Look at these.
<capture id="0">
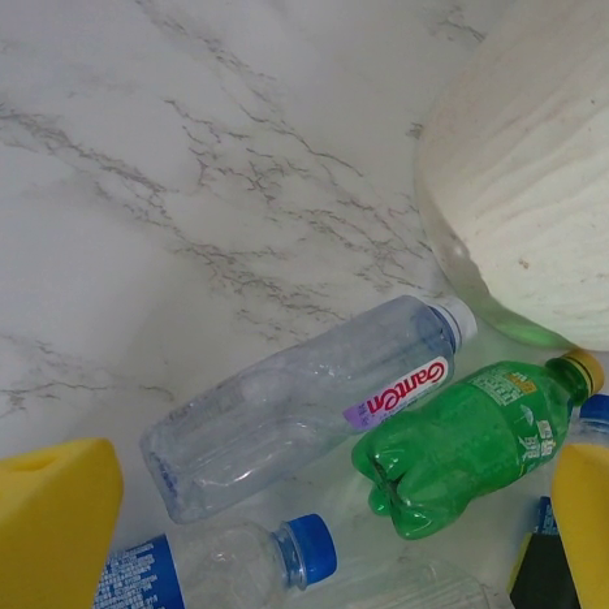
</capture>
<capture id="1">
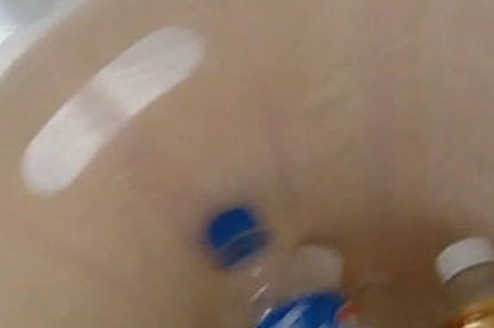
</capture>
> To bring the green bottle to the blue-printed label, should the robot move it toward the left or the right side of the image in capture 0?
Left
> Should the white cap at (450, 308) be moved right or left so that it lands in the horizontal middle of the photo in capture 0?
Left
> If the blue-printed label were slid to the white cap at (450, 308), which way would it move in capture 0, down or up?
Up
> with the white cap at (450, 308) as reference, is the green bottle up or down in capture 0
Down
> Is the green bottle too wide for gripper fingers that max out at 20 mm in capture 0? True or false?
True
